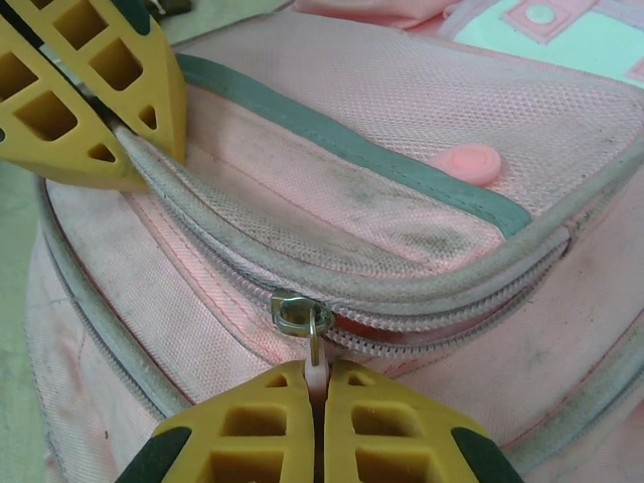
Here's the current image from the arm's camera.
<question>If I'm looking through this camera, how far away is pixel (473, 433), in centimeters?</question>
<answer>about 6.3 cm</answer>
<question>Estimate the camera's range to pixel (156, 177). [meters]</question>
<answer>about 0.097 m</answer>
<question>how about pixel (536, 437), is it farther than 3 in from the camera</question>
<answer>yes</answer>
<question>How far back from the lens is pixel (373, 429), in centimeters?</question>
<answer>about 7.4 cm</answer>
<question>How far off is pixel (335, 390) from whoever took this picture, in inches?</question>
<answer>about 3.0 in</answer>
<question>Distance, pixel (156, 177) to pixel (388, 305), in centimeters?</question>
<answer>about 6.4 cm</answer>
